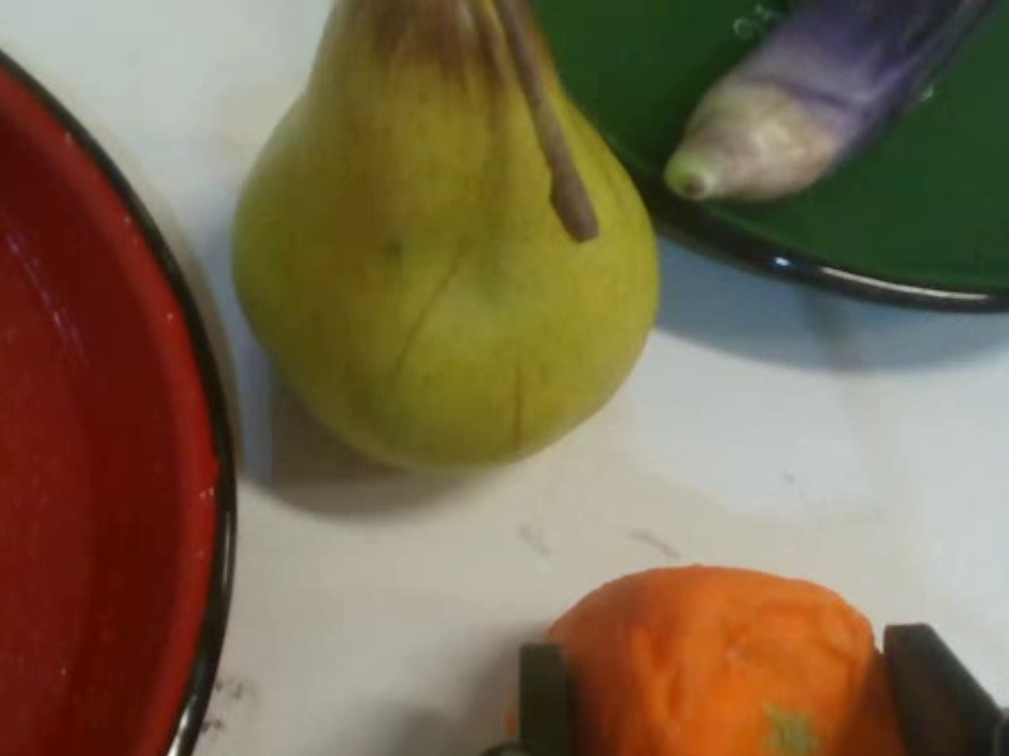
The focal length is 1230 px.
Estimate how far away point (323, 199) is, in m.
0.19
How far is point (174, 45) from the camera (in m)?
0.27
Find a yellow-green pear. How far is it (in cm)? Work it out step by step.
Location: (444, 246)
Endpoints: (319, 48), (552, 442)
Size in pixels = sqrt((552 - 319)^2 + (442 - 48)^2) = 458 px
Physical size ≈ 7.3 cm
Distance = focal length * physical size / size in pixels = 1230 * 7.3 / 458 = 19.6 cm
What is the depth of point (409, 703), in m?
0.23
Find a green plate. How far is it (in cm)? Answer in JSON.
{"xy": [991, 184], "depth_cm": 29.7}
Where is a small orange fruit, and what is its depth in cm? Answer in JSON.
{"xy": [740, 724], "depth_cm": 16.1}
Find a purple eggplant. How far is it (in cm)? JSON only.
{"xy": [807, 99], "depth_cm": 25.3}
